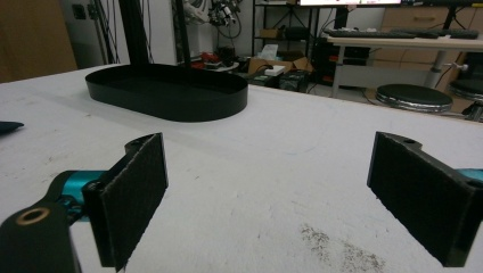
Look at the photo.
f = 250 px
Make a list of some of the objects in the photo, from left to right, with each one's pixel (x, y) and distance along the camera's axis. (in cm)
- black oval tray: [169, 92]; 43.6 cm
- cardboard box: [271, 33]; 307.7 cm
- white desk: [278, 184]; 20.9 cm
- cardboard box: [291, 59]; 275.8 cm
- black keyboard: [335, 33]; 139.4 cm
- white desk: [344, 75]; 176.5 cm
- black round stool: [409, 97]; 111.1 cm
- wooden drawer cabinet: [418, 17]; 195.1 cm
- black keyboard: [453, 33]; 134.1 cm
- black round stool: [467, 89]; 116.1 cm

